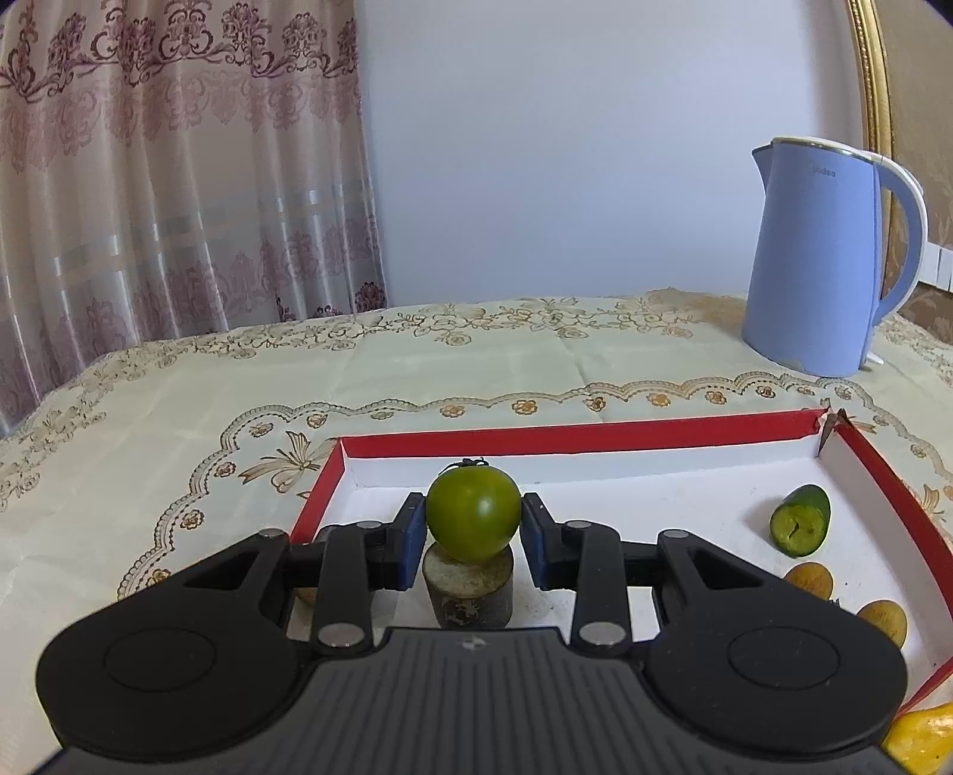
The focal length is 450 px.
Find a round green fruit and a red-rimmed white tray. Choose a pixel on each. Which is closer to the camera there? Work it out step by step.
Round green fruit: at (475, 507), depth ≈ 13.0 cm
Red-rimmed white tray: at (713, 477), depth ≈ 23.1 cm
Compare the depths: 13.0 < 23.1
Answer: round green fruit
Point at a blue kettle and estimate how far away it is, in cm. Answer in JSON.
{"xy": [815, 305], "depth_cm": 32.3}
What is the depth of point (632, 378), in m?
0.350
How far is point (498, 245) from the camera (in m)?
1.084
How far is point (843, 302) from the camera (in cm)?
30.7
